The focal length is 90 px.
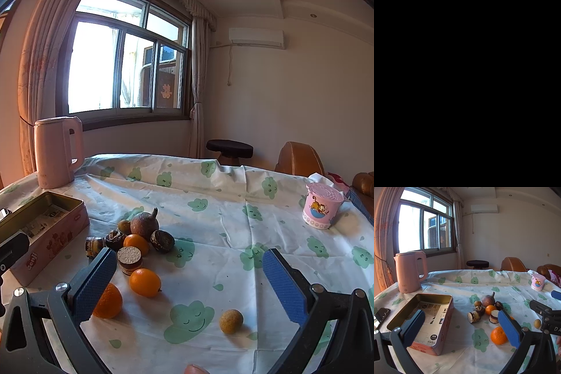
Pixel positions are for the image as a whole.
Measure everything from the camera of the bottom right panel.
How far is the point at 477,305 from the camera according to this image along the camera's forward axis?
11.68 inches

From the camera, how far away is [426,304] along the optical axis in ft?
0.99

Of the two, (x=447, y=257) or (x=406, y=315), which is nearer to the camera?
(x=406, y=315)

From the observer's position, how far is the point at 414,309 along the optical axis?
27.1cm

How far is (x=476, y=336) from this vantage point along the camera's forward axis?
188 mm

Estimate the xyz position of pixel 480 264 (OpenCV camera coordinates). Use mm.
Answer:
(330, -395, 2109)

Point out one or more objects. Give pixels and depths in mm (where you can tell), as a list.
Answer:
- bright dimpled orange (499,335): 157 mm
- table (463,280): 502 mm
- tall pink kettle (409,272): 378 mm
- dark phone (377,321)
- open pink tin (423,323)

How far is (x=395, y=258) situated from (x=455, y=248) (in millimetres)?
2168

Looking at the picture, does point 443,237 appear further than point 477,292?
Yes

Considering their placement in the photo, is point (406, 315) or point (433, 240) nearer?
point (406, 315)

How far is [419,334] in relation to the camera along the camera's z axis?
7.03 inches

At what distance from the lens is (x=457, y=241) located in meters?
2.27

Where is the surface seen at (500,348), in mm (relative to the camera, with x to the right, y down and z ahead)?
(80, 155, 149)

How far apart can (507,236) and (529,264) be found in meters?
1.02

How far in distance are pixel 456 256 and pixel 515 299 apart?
2.29 metres

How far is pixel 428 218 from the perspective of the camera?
1342 mm

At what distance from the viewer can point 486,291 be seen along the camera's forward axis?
1.370ft

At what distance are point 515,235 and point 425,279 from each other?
258.4cm
